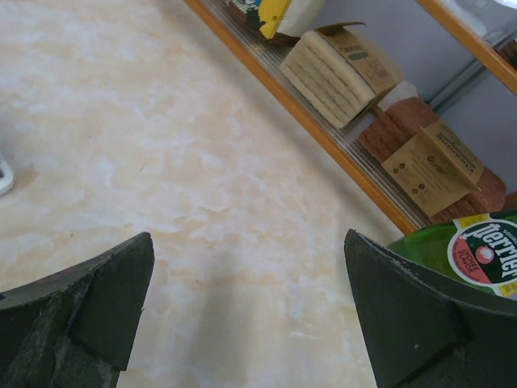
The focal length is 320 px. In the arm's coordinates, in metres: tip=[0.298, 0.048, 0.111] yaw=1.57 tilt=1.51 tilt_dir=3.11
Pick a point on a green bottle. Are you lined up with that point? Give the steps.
Green bottle: at (472, 250)
Spot straight below the gripper: (198, 302)
Offset right in the image ≈ 0.143 m
Offset up in the image ≈ 0.015 m
Image right, in the arm's axes = (cos(yaw), sin(yaw)) = (cos(1.57), sin(1.57)) = (0.001, 1.000)
Image up, in the arm's axes = (-sin(yaw), cos(yaw)) = (-1.000, 0.001)
Move = offset right * image right + offset up * image up = 0.143 * (0.001, 1.000) + 0.015 * (-1.000, 0.001) = (-0.015, 0.143) m
New position = tip + move = (0.298, 0.048) + (-0.015, 0.143) = (0.283, 0.191) m
Length of the move = sqrt((-0.015)^2 + 0.143^2) = 0.144 m
Lined up (within 0.02 m)? 0.144 >= 0.02, so no
